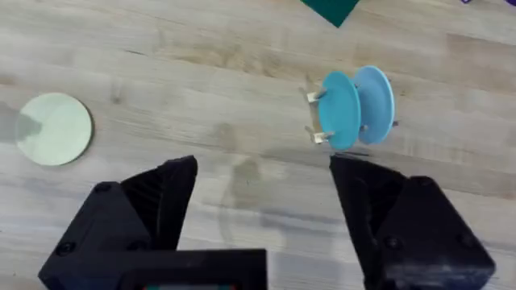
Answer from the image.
The camera sees the light blue plate at pixel <339, 103> at a depth of 43 centimeters.
The width across the cream-yellow plate at pixel <54, 134> works out to 12 centimeters.
The light blue plate at pixel <339, 103> and the cream-yellow plate at pixel <54, 134> are 45 centimeters apart.
